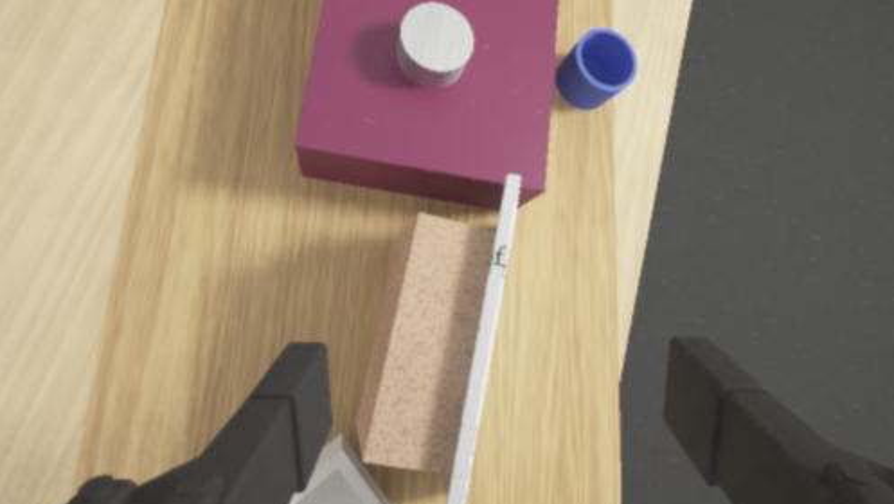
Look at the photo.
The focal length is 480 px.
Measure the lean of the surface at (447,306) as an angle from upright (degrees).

90

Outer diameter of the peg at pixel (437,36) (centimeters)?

4

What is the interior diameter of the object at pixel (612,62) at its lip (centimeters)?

4

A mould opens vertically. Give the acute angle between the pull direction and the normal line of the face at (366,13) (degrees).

0

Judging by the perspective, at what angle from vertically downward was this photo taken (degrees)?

15

